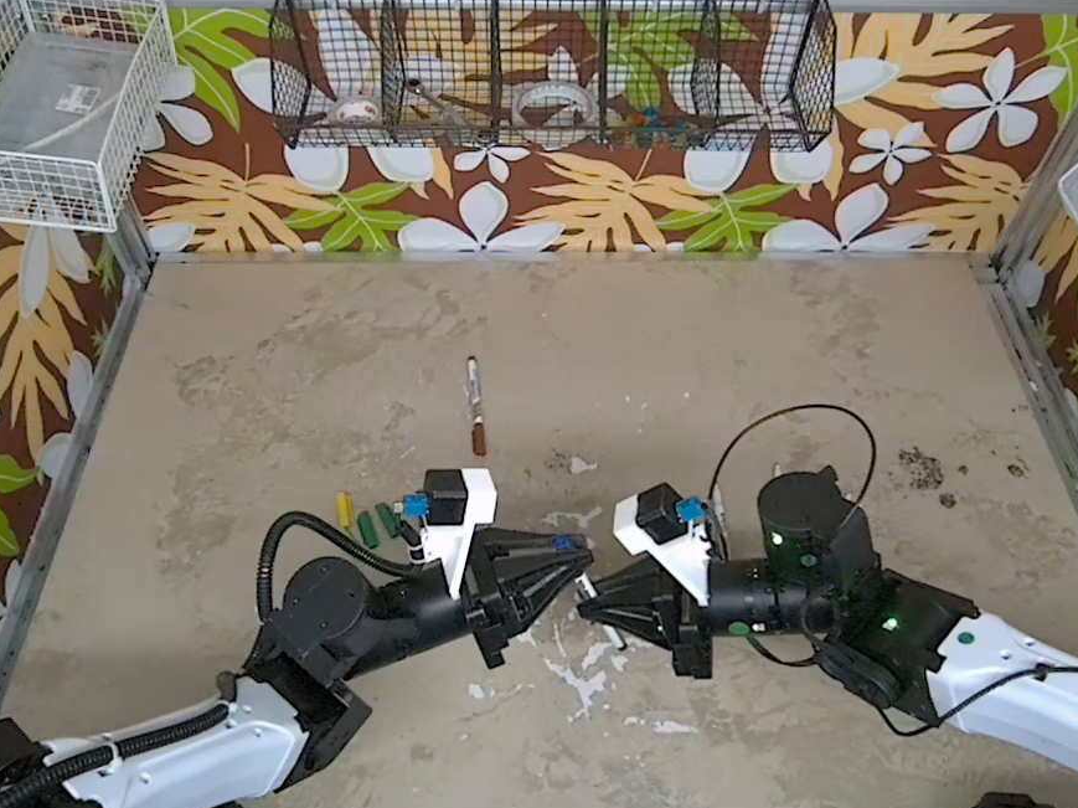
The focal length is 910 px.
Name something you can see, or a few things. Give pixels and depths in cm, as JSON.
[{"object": "black wire basket", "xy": [499, 45], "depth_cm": 98.3}, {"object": "white wire basket", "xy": [41, 107], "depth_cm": 86.9}]
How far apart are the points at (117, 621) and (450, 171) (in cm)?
63.7
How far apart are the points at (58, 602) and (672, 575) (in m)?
0.66
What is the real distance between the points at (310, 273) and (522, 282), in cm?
29.2
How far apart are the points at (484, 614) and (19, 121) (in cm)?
64.7
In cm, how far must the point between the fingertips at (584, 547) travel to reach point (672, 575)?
7.7
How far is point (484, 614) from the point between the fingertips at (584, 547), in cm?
10.4
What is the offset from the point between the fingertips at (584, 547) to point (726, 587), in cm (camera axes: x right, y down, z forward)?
10.2, 2.3, -3.0
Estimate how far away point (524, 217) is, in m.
1.23
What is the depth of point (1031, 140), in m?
1.12
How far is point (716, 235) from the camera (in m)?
1.24
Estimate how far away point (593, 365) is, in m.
1.11
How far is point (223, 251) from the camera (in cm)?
126.5
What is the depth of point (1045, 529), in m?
0.98
